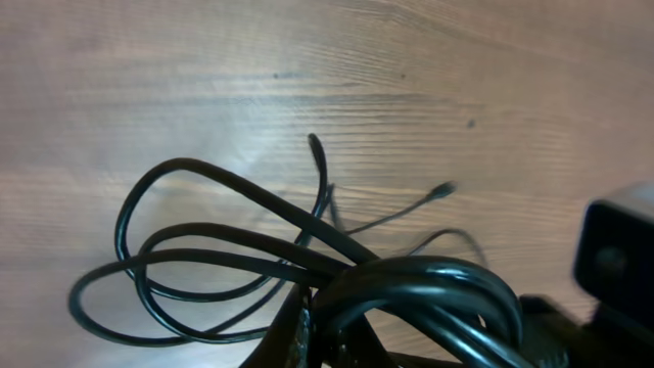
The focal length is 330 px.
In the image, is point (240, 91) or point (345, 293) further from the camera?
point (240, 91)

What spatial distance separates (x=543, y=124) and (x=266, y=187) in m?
0.420

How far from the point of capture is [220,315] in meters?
0.336

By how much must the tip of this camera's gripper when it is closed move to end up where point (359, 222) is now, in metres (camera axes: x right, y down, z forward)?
(0.037, 0.010, 0.294)

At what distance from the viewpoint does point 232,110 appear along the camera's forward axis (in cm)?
33.6

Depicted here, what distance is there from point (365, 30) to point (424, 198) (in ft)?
0.707

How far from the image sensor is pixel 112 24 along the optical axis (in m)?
0.298

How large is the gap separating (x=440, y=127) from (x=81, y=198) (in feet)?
1.303

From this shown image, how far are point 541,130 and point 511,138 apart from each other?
6.1 centimetres

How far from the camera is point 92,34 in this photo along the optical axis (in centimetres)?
29.3

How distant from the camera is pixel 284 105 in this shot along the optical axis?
13.97 inches

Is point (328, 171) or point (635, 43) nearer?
point (328, 171)

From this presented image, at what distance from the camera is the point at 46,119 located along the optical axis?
0.283 m

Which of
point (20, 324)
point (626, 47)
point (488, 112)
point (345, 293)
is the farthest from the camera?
point (626, 47)

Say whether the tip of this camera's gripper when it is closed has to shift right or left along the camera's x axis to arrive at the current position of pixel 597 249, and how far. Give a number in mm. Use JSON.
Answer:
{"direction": "right", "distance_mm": 103}

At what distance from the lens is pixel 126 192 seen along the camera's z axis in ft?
0.999

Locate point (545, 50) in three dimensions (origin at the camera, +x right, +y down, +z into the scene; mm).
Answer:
(322, -199, 489)

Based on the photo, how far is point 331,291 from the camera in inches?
3.07

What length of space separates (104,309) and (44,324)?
0.045 meters

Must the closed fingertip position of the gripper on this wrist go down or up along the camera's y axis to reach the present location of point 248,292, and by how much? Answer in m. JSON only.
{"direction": "down", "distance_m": 0.079}

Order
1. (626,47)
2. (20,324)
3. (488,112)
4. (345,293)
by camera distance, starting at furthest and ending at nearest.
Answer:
(626,47)
(488,112)
(20,324)
(345,293)

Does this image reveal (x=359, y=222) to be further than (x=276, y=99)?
Yes

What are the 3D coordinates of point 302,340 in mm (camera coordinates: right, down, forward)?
(-5, 31, 65)

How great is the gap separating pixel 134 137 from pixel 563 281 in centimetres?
61.7

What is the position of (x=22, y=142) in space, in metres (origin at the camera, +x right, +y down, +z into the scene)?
(-0.257, -0.035, 0.277)

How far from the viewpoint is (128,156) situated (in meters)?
0.305

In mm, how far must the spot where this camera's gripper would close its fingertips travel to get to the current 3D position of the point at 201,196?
264
